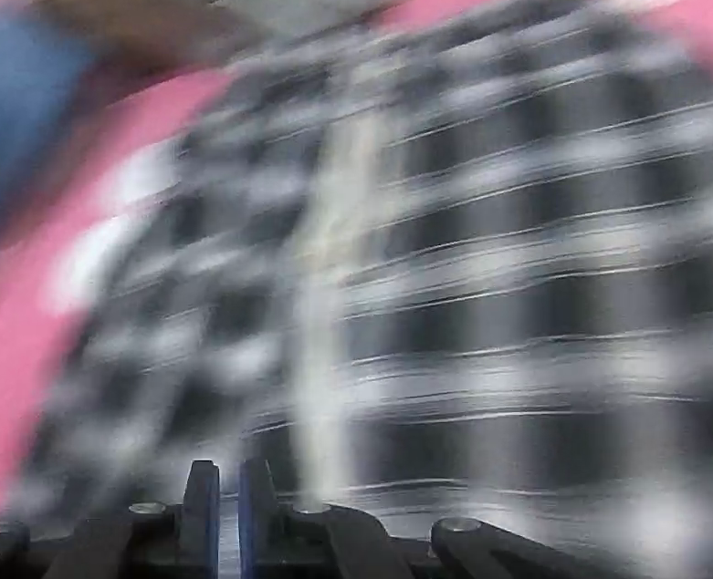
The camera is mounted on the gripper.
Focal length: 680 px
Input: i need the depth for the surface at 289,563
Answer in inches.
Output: The surface at 289,563 sits about 3.5 in away.
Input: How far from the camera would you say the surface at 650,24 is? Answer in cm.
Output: The depth is 38.5 cm.
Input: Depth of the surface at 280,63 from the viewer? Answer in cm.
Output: It's 48.4 cm away.
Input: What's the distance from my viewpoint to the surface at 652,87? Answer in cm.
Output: I'd say 34.5 cm.
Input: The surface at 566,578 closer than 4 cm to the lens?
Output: no
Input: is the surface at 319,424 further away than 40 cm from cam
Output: no
